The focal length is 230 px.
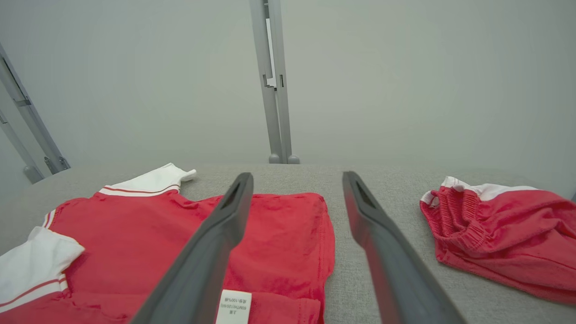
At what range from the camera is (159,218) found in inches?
12.11

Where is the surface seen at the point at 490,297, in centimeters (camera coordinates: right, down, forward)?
(18.7, 12.5, 20.2)

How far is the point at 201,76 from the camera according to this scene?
0.709m

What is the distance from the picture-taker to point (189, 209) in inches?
13.06

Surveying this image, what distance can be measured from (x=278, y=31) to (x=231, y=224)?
0.641 m

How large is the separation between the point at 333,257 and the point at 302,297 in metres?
0.062

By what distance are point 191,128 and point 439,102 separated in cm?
77.8

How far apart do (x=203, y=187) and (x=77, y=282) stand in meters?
0.201

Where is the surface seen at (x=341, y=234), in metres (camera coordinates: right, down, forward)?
(0.066, 0.089, 0.282)

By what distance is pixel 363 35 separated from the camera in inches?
22.29

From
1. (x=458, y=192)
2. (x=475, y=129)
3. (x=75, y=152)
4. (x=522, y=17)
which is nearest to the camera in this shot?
(x=458, y=192)

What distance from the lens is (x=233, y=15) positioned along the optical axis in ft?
2.007

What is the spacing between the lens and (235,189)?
97mm

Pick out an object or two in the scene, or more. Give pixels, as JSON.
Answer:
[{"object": "garment", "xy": [178, 244]}]

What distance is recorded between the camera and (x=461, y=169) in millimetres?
411

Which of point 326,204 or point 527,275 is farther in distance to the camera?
point 326,204

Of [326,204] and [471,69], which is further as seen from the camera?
[471,69]

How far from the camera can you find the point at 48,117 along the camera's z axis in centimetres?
90.1
